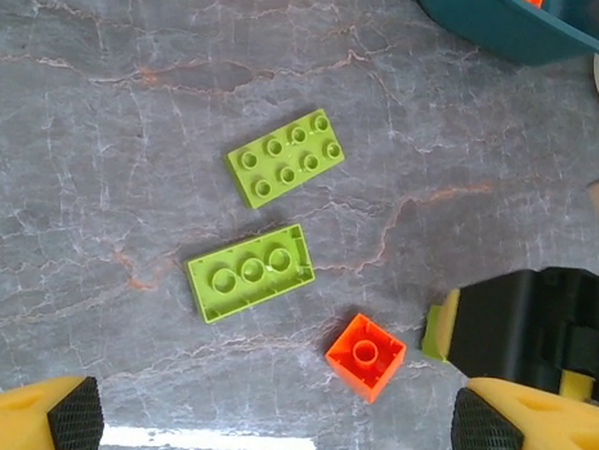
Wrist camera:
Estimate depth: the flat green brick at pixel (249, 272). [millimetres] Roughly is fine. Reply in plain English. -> From the viewpoint of this photo, the flat green brick at pixel (249, 272) is 259mm away.
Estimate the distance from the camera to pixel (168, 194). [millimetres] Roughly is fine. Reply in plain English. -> The camera depth at pixel (168, 194) is 249mm.
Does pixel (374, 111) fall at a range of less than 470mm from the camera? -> Yes
